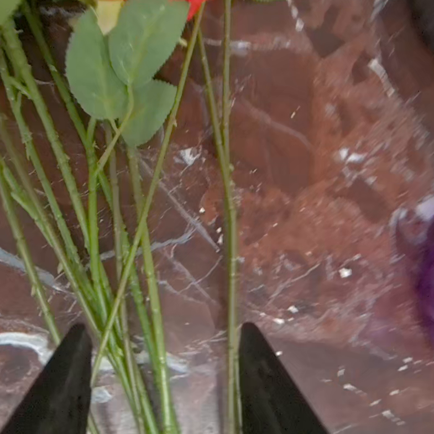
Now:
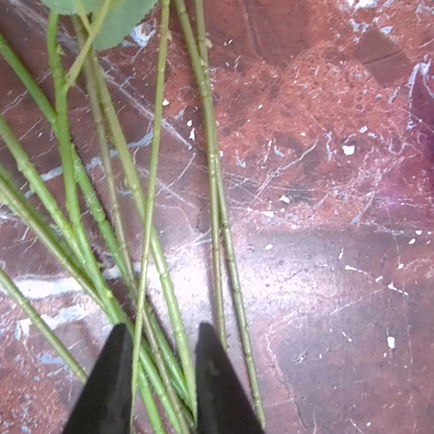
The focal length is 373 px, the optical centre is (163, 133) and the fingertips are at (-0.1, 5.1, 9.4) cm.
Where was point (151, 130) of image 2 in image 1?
[188, 231]
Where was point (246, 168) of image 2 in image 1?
[262, 276]
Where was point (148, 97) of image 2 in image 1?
[189, 204]
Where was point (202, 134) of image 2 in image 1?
[227, 240]
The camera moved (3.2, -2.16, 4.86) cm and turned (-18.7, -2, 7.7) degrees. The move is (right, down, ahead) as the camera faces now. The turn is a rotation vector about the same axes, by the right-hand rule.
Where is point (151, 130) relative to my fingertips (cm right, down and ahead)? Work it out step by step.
Match in image 1: (188, 231)
Lens distortion: small
Corrected for the turn = (188, 231) rotated by (18.7, 2, -7.7) degrees = (205, 103)
Disparity in x = 205 − 151 = 54 px
Pixels from centre = 205 − 163 = 42 px
Depth = (focal length × move right − pixels from centre × move ahead) / disparity = (373 × 3.2 − 42 × 4.86) / 54 = (1193.6 − 204.12) / 54 = 989.48 / 54 = 18.3 cm
Right of the camera = (x − centre x) × depth / focal length = (151 − 163) × 18.3 / 373 = -0.6 cm
Down from the camera = (y − centre y) × depth / focal length = (130 − 133) × 18.3 / 373 = -0.1 cm
Offset = (right, down, depth) − fingertips = (-0.6, -0.1, 18.3) − (-0.1, 5.1, 9.4) = (-0.5, -5.2, 8.9) cm
Between the fingers? no
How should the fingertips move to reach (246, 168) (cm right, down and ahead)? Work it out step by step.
Match in image 1: (262, 276)
Lens distortion: small
Corrected for the turn = (262, 276) rotated by (18.7, 2, -7.7) degrees = (279, 135)
Disparity in x = 279 − 246 = 33 px
Pixels from centre = 279 − 163 = 116 px
Depth = (focal length × move right − pixels from centre × move ahead) / disparity = (373 × 3.2 − 116 × 4.86) / 33 = (1193.6 − 563.76) / 33 = 629.84 / 33 = 19.1 cm
Right of the camera = (x − centre x) × depth / focal length = (246 − 163) × 19.1 / 373 = 4.3 cm
Down from the camera = (y − centre y) × depth / focal length = (168 − 133) × 19.1 / 373 = 1.8 cm
Offset = (right, down, depth) − fingertips = (4.3, 1.8, 19.1) − (-0.1, 5.1, 9.4) = (4.4, -3.3, 9.7) cm
Between the fingers? no
